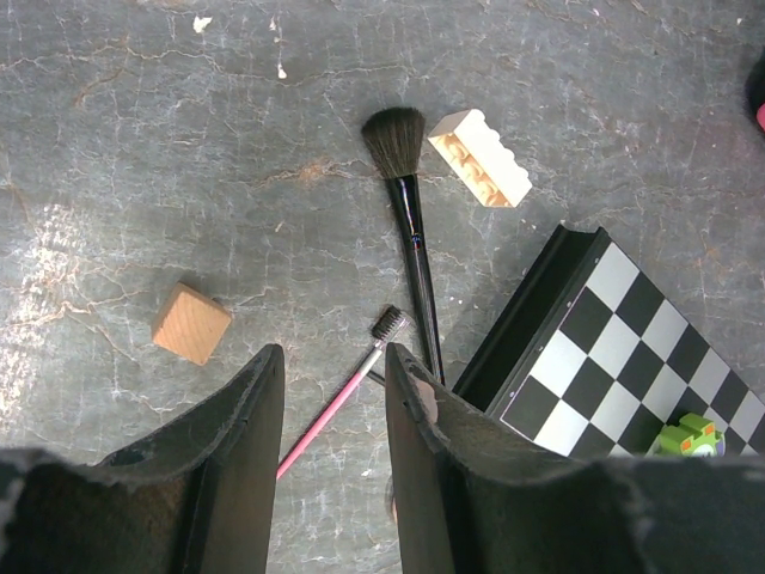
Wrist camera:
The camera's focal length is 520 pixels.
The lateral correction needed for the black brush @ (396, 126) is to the right.
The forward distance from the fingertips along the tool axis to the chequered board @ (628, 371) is 0.108 m.
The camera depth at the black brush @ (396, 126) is 0.297 m.
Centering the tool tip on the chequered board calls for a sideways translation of 0.212 m right.
